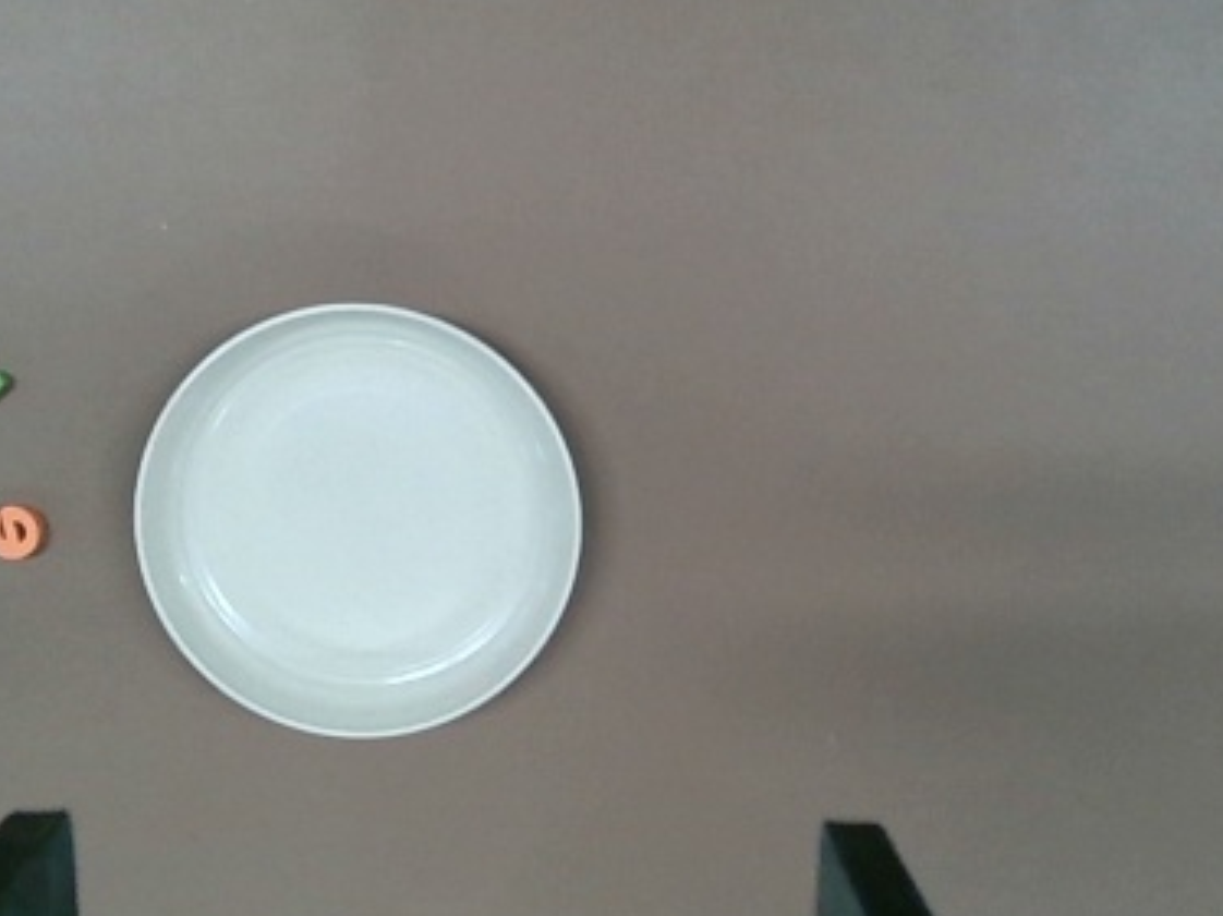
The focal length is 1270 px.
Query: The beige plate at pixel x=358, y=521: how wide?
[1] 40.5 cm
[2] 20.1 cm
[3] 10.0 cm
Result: 2
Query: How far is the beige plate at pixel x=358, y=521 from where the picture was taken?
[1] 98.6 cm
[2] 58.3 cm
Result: 2
